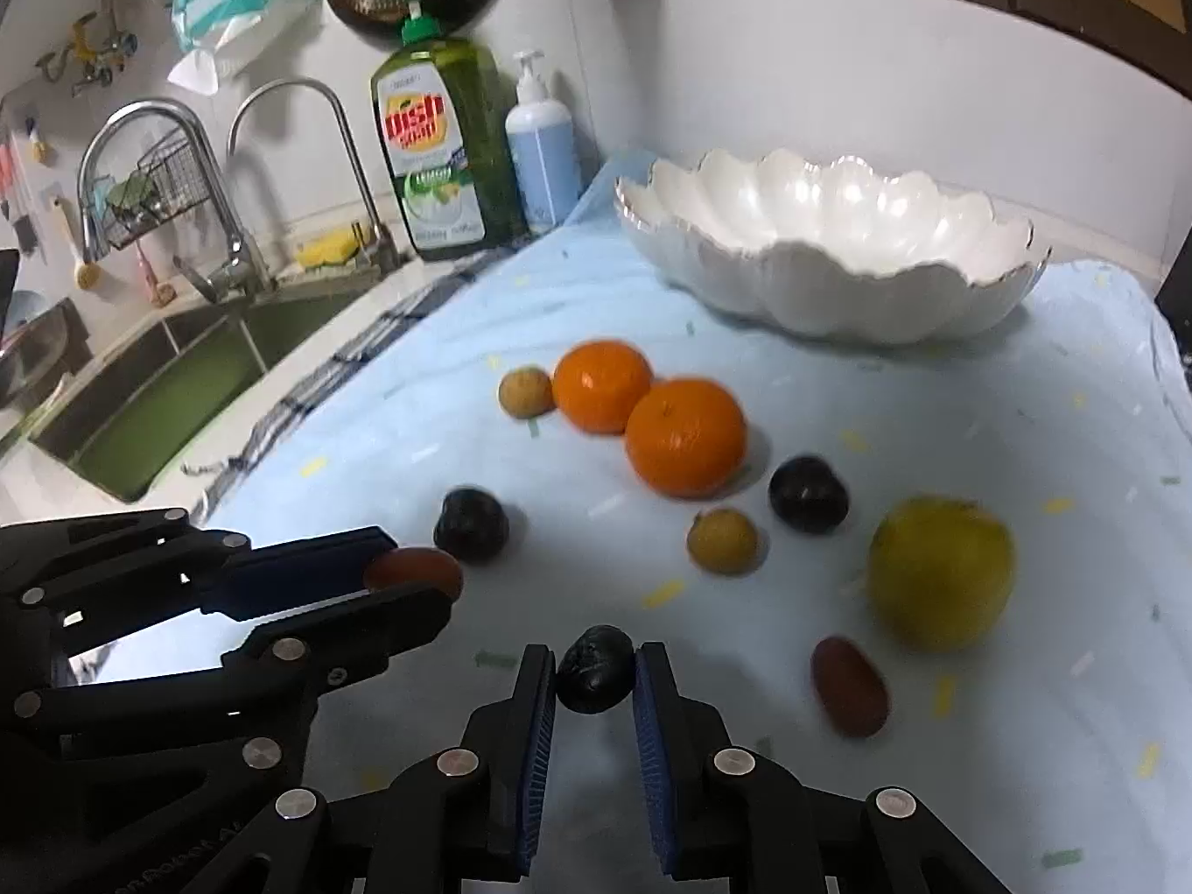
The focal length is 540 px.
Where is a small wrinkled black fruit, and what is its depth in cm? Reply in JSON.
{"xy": [597, 667], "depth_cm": 11.6}
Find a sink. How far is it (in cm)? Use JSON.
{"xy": [155, 390], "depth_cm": 53.0}
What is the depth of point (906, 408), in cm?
22.0
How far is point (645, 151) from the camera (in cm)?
41.8
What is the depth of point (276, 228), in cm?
63.9
